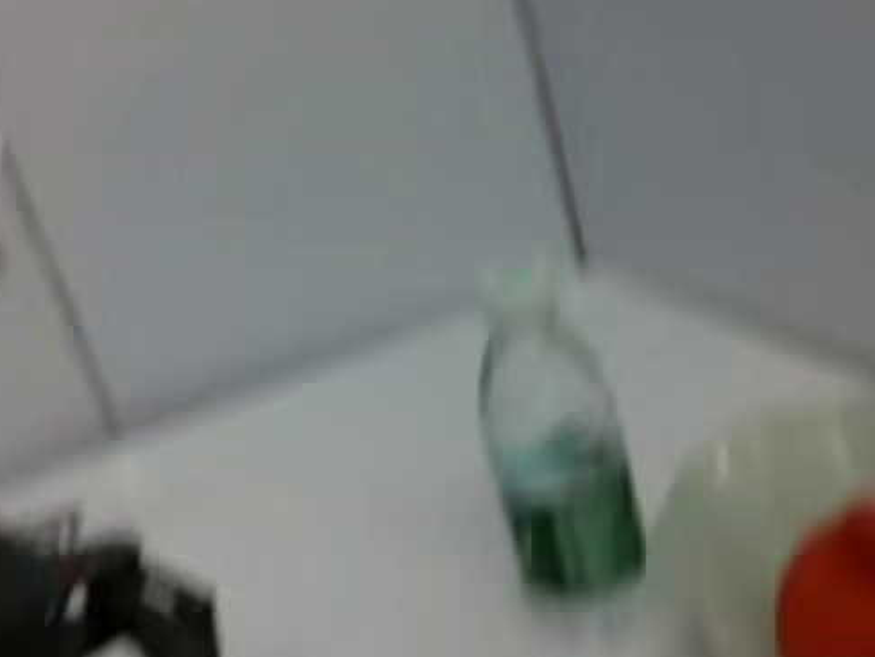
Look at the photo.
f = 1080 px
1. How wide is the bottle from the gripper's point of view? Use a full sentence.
The bottle is roughly 5.8 centimeters across.
